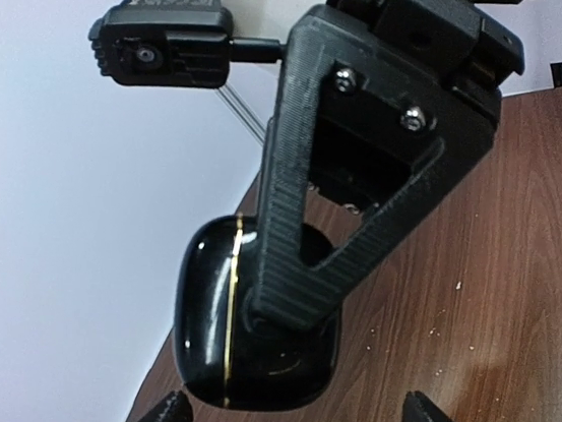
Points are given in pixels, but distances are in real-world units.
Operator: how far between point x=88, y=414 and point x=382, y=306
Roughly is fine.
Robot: roughly 22in
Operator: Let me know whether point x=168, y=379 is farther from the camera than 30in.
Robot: no
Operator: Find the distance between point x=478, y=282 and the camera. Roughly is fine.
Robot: roughly 13in
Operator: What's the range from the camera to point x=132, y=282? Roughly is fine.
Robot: roughly 24in
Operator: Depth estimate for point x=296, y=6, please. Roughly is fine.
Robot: roughly 4in
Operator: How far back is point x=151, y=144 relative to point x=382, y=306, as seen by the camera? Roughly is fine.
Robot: roughly 12in
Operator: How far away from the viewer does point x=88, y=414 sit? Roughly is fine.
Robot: roughly 20in
